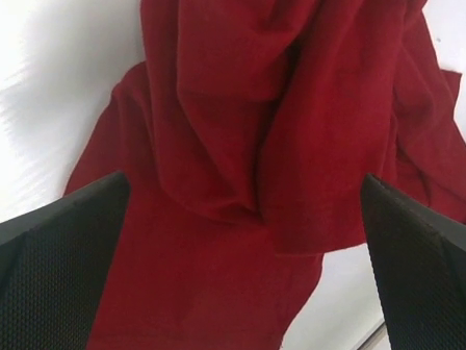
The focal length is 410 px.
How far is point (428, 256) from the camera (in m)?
0.089
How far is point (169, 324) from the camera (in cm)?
26.4
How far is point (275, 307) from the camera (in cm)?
29.6
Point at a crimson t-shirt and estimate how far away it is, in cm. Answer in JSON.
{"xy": [268, 90], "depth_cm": 21.2}
